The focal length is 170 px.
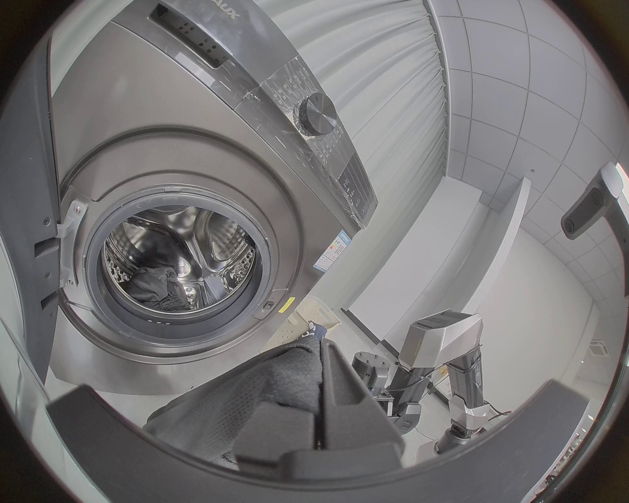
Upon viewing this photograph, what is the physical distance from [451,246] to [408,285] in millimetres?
848

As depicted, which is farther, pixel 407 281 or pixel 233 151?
pixel 407 281

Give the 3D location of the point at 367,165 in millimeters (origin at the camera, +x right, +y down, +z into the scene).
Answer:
(369, -591, 1078)

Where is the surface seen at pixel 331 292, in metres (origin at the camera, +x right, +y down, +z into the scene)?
(0.195, 0.482, 1.906)

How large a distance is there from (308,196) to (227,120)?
0.538 feet

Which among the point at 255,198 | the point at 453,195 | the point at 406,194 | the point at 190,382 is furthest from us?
the point at 453,195

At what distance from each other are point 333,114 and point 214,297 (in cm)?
54.7

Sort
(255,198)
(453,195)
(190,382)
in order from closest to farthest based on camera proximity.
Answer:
(255,198), (190,382), (453,195)

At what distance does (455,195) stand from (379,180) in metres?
1.95

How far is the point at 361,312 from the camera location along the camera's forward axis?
2391 mm

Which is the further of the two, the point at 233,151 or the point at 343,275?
the point at 343,275

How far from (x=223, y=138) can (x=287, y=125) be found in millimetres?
80

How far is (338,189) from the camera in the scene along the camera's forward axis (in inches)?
11.61

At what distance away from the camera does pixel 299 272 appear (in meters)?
0.38

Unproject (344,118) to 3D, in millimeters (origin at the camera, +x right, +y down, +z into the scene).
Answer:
(160, -710, 764)

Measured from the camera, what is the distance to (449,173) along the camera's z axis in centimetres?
223.0

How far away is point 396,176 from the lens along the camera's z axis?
1379 mm

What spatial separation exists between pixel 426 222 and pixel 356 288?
1456 millimetres

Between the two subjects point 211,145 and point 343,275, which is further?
point 343,275

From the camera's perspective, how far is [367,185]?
35.9 centimetres

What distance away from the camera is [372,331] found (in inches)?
88.10

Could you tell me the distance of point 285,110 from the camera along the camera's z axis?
0.550 feet

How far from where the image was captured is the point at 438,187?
2281 millimetres
